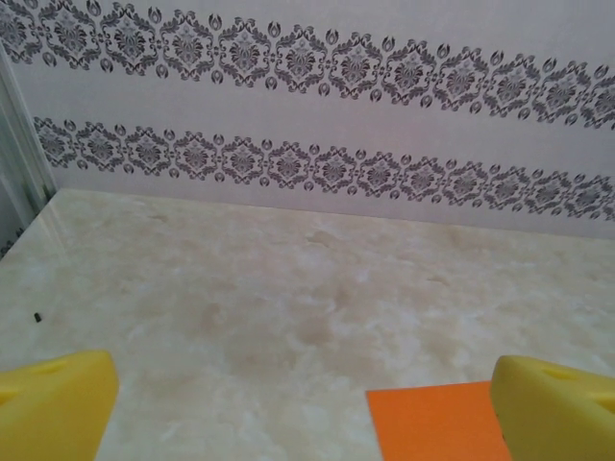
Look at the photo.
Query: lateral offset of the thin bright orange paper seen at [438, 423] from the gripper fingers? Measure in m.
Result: The arm's lateral step to align the jaws with the thin bright orange paper seen at [438, 423] is 0.121 m right.
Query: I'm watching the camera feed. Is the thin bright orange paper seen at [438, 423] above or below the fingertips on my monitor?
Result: The thin bright orange paper seen at [438, 423] appears below the fingertips in the photo.
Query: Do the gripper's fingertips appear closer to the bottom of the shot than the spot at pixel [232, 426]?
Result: No.
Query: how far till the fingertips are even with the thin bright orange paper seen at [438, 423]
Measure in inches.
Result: The thin bright orange paper seen at [438, 423] lies ahead of the gripper tips, along the gripper axis, by 6.3 in.
